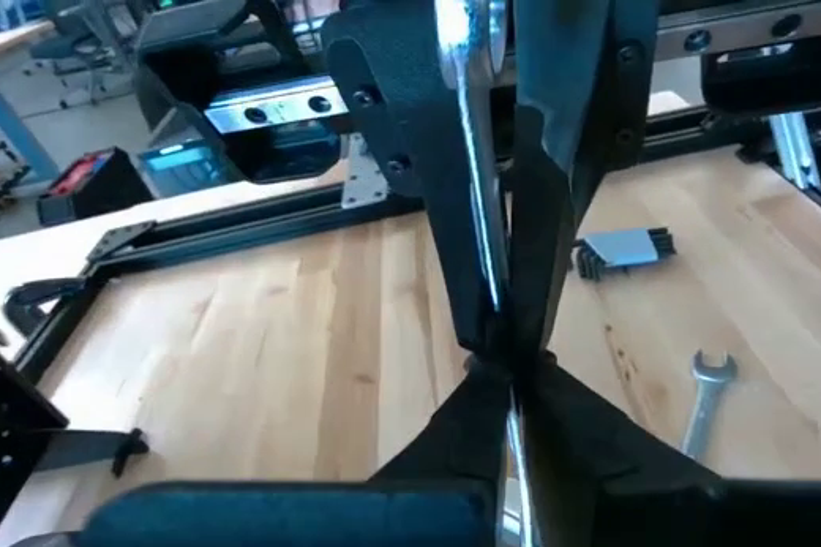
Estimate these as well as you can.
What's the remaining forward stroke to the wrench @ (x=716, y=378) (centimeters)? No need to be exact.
20

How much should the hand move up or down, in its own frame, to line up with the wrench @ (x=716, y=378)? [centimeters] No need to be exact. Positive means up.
-11

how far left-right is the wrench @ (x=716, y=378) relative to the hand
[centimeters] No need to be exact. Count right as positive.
15

